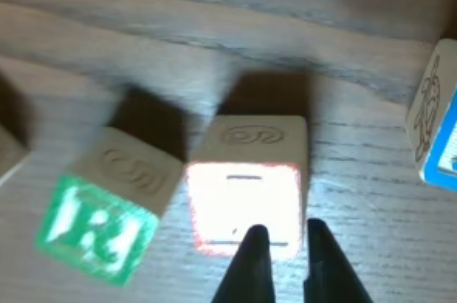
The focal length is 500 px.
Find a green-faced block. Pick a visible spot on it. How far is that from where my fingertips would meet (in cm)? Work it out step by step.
Where the fingertips would meet: at (272, 265), depth ≈ 9.5 cm
Green-faced block: at (98, 231), depth ≈ 14.1 cm
Forward = object depth - fingertip depth = 14.1 - 9.5 = 4.6 cm
Right of the fingertips ≈ -4.9 cm
Down from the fingertips ≈ 0.8 cm
Total distance = sqrt(forward^2 + right^2 + down^2) = sqrt(4.6^2 + (-4.9)^2 + 0.8^2) = 6.8 cm
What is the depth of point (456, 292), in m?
0.170
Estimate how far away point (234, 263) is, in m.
0.077
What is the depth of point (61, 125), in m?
0.167
